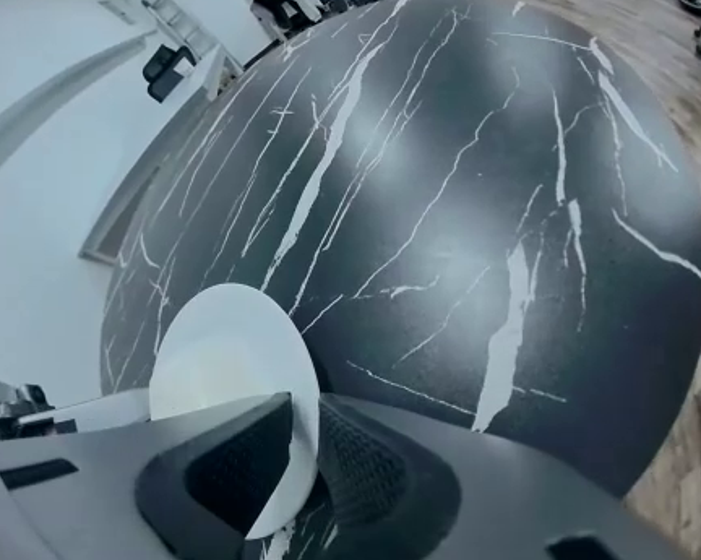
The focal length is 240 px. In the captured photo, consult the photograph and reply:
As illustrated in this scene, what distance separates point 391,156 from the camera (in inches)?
6.10

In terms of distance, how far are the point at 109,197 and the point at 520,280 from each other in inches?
46.36

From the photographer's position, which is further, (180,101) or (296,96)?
(180,101)

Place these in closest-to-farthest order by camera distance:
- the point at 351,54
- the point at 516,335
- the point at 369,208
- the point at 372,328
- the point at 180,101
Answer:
the point at 516,335, the point at 372,328, the point at 369,208, the point at 351,54, the point at 180,101

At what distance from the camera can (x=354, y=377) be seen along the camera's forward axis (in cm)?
11.8

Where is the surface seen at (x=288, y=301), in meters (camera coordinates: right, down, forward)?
(-0.039, 0.014, 0.150)

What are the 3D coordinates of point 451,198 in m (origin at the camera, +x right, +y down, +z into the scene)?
(0.056, -0.043, 0.129)

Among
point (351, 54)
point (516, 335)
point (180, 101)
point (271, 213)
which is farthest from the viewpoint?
point (180, 101)

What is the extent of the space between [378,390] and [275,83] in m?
0.416

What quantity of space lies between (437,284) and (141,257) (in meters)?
0.414

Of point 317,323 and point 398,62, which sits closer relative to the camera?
point 317,323

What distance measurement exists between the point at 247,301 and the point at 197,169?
30.8cm

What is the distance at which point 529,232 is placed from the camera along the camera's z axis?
0.107 m

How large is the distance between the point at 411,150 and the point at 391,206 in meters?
0.046

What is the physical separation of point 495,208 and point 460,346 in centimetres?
7.1

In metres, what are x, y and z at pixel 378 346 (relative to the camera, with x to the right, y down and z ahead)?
(0.014, 0.032, 0.119)

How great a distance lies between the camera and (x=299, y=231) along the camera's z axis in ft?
0.545

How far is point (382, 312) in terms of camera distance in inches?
4.90

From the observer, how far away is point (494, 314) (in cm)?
10.4

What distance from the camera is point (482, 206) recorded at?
0.395 feet

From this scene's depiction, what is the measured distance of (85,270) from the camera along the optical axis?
0.732 m

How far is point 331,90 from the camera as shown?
0.218 meters

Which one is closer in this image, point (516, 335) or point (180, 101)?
point (516, 335)
